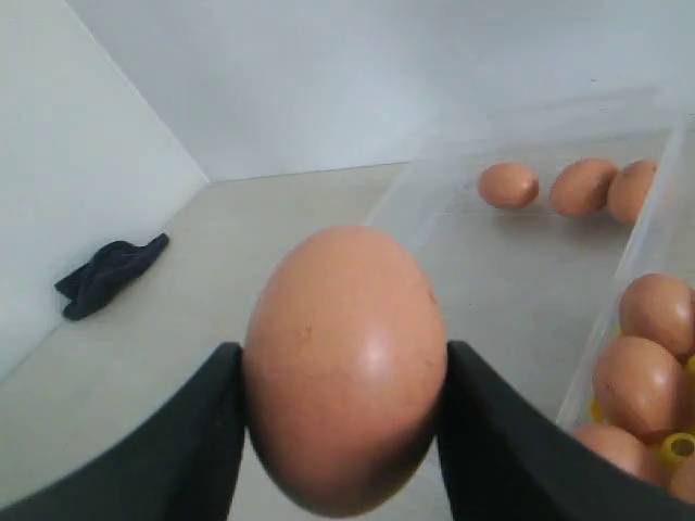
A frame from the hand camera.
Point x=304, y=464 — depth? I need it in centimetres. That's 9.3 cm.
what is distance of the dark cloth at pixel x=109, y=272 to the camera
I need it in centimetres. Roughly 88.9 cm from the viewpoint.
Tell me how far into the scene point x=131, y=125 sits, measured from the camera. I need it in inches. I'd say 39.1 in.
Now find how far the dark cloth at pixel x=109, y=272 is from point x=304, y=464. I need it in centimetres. About 88.4 cm, straight-line.
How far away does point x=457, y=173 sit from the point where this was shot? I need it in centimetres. Its depth is about 62.6 cm.
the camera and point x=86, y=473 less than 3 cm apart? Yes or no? No
